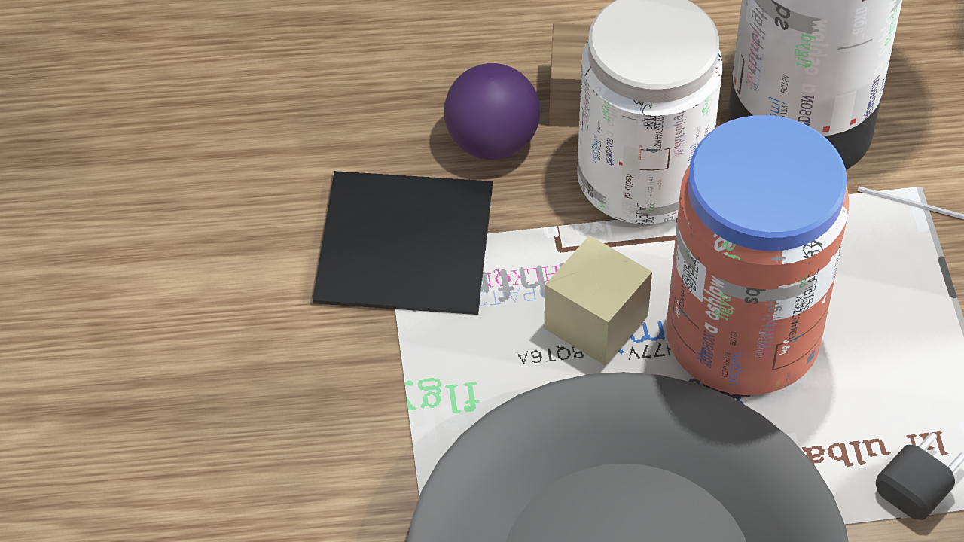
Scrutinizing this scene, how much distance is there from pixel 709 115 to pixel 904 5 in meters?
0.23

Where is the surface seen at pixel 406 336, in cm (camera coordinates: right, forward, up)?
(-4.2, 121.3, -3.7)

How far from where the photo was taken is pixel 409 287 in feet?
4.03

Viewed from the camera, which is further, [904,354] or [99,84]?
[99,84]

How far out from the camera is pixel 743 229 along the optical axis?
1.07m

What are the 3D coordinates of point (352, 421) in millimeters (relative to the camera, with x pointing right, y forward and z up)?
(-71, 1182, -82)

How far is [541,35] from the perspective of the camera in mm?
1348

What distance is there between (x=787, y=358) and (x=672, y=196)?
0.424 feet

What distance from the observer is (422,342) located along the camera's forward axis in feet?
3.97

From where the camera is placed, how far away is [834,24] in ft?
3.84

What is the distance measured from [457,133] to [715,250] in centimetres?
22.6

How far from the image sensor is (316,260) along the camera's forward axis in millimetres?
1247

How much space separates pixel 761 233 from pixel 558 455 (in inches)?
6.85

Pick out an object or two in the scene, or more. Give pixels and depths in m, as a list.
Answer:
- tile (404,242): 1.248 m
- cube (597,299): 1.175 m

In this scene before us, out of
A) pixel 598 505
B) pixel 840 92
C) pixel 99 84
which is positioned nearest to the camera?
pixel 598 505

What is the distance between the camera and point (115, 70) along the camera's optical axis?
133.4cm

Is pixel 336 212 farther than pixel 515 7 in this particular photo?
No

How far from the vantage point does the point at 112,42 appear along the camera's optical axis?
4.422 feet
